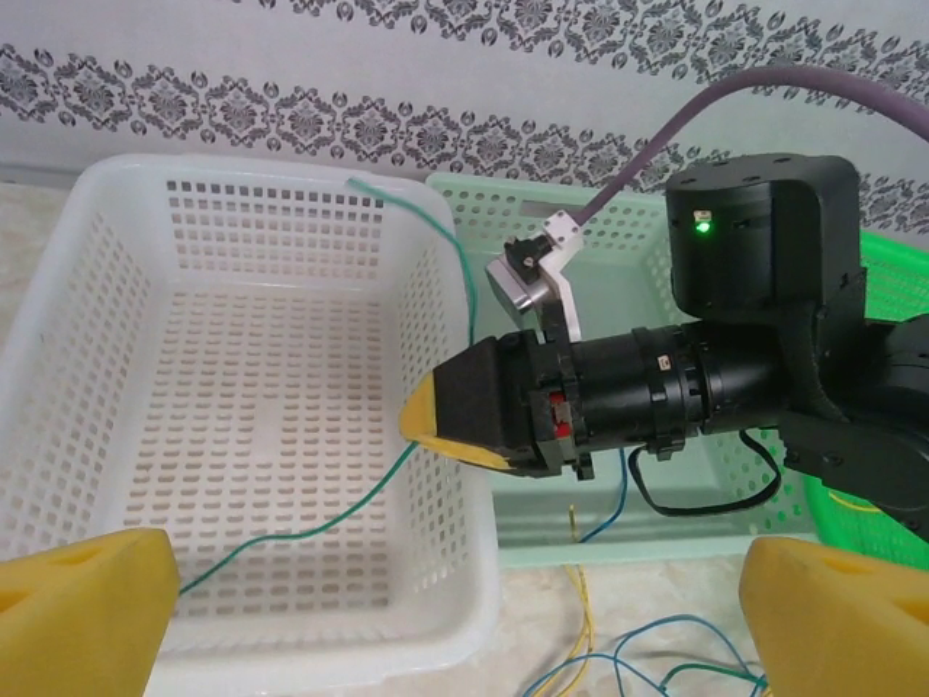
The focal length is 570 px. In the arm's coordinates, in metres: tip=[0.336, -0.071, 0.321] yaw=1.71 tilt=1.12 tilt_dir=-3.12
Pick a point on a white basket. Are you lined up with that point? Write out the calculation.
White basket: at (87, 292)
Spot straight below the gripper: below the image
Gap right in the image ≈ -0.199 m
Gap up in the image ≈ 0.227 m
Image right, in the arm's axes = (cos(yaw), sin(yaw)) = (cos(1.71), sin(1.71)) = (-0.139, 0.990)
Image up, in the arm's axes = (-sin(yaw), cos(yaw)) = (-0.990, -0.139)
Move = gap right × image right + gap up × image up = -0.199 × (-0.139, 0.990) + 0.227 × (-0.990, -0.139) = (-0.197, -0.229) m
Goal = tip + move = (0.336, -0.071) + (-0.197, -0.229) = (0.139, -0.300) m
Length of the move = √((-0.197)² + (-0.229)²) = 0.302 m
Lined up (within 0.02 m)? 0.302 ≥ 0.02, so no
